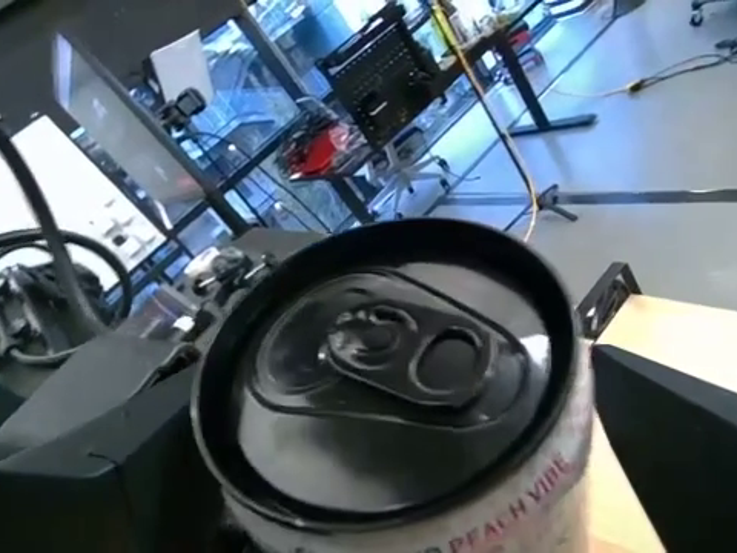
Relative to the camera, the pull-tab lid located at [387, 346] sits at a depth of 0.08 m.
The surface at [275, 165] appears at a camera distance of 3.19 m.
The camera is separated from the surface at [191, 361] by 0.15 m.
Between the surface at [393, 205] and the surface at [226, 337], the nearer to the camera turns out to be the surface at [226, 337].
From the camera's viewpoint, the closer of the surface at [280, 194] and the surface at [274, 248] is the surface at [274, 248].
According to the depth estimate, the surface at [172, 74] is 2.57 m from the camera.
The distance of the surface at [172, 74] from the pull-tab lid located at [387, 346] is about 2.88 m.
